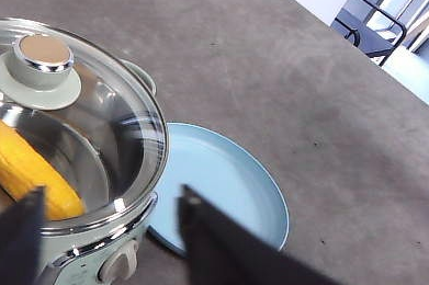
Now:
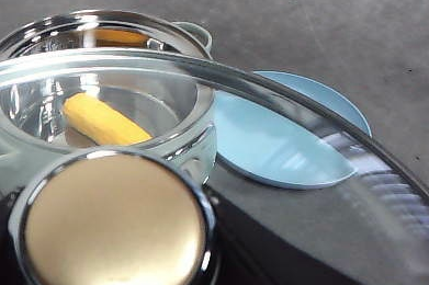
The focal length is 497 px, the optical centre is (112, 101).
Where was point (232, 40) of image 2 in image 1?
[154, 79]
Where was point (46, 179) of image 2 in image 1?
moved
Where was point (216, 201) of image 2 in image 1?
on the gripper
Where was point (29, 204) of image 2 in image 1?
moved
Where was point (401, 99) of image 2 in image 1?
[307, 174]
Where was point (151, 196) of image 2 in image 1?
moved
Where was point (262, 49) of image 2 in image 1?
[183, 96]
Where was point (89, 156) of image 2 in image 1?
moved
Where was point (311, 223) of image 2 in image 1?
out of view
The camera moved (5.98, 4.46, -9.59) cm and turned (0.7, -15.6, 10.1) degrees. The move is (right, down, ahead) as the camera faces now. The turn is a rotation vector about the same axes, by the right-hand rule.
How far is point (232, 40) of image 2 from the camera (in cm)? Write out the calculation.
Match in image 1: (154, 79)
Lens distortion: small
Corrected for the turn = (154, 79) rotated by (-0.7, 15.6, -10.1) degrees = (292, 64)
Parallax in x = 292 - 232 = 60 px
Pixels from centre = 292 - 112 = 180 px
Depth = (focal length × move right - pixels from centre × move ahead) / parallax = (497 × 5.98 - 180 × (-9.59)) / 60 = (2972.06 - (-1726.2)) / 60 = 4698.26 / 60 = 78.3 cm
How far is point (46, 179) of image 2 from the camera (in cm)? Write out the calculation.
Match in image 1: it moved, so can't triangulate
Depth by eye ≈ 10.2 cm
